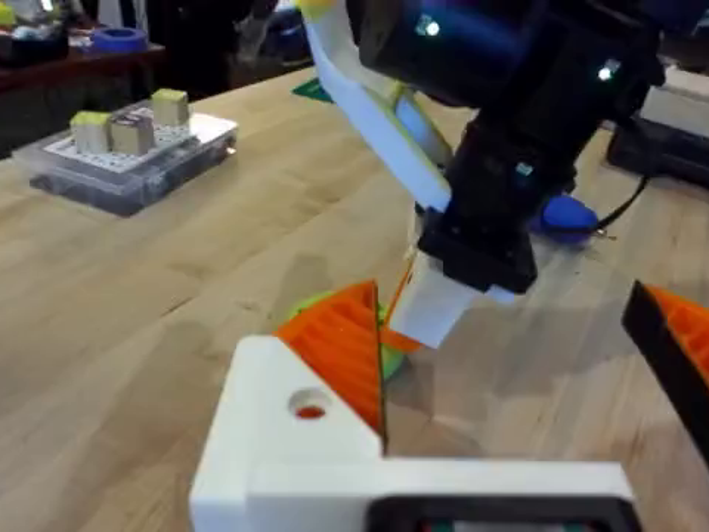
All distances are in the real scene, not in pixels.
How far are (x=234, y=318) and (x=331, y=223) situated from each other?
6.54 inches

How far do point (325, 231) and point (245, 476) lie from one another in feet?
1.469

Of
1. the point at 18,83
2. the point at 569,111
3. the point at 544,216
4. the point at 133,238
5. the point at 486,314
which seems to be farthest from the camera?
the point at 18,83

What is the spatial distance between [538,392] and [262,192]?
352 millimetres

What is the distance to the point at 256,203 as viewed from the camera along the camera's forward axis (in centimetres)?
56.7

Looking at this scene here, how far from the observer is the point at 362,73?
0.990 feet

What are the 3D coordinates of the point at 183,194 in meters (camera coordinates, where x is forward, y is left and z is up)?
(0.567, 0.176, 0.074)

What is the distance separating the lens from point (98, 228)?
1.649ft

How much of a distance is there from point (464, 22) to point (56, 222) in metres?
0.424

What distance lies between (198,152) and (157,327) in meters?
0.252

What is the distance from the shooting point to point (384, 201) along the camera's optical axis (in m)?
0.593

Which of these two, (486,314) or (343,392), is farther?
(486,314)

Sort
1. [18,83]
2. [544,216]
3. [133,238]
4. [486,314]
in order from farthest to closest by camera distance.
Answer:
[18,83], [544,216], [133,238], [486,314]

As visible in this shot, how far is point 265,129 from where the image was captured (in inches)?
28.61

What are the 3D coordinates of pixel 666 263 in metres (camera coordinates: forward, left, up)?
(0.548, -0.327, 0.002)

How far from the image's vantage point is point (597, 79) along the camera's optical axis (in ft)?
0.802

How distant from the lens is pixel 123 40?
4.540 feet

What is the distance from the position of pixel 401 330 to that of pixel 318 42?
0.172 m

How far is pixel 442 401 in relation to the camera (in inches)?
14.51

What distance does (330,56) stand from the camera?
0.298 meters

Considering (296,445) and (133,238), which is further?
(133,238)

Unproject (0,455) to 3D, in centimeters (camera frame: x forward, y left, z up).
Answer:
(31.0, 19.8, -10.7)

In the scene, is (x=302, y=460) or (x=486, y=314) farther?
(x=486, y=314)
